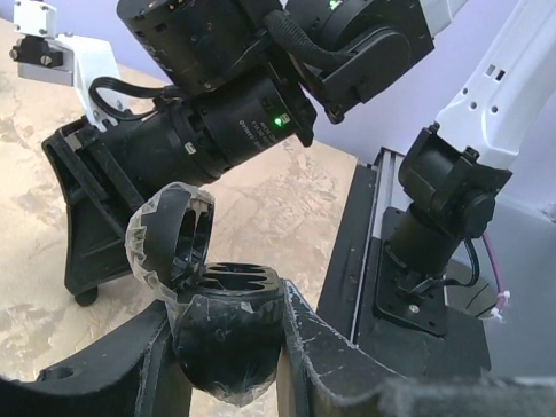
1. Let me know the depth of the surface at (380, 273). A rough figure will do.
46 cm.
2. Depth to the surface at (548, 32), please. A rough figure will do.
34 cm.
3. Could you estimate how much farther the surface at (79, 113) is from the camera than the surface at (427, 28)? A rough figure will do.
29 cm.
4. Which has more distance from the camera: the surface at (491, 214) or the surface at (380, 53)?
The surface at (491, 214).
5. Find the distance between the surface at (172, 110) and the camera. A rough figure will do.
27 cm.
